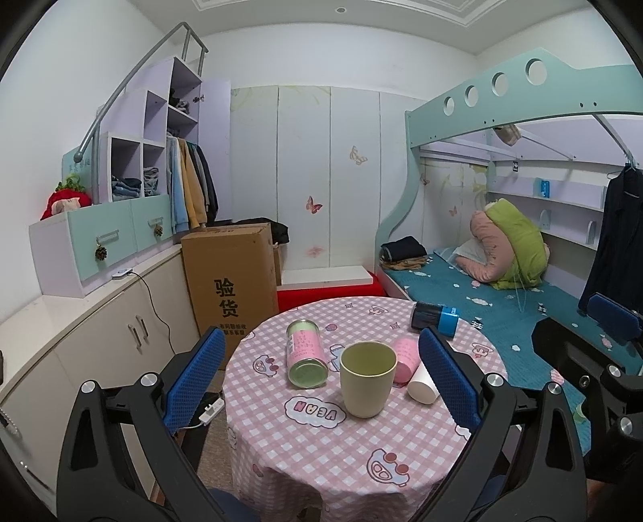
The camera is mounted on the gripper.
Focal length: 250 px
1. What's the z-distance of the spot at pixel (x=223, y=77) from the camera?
About 145.5 centimetres
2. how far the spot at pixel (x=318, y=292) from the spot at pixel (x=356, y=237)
About 58.6 centimetres
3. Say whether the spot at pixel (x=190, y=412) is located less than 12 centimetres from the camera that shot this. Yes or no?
Yes
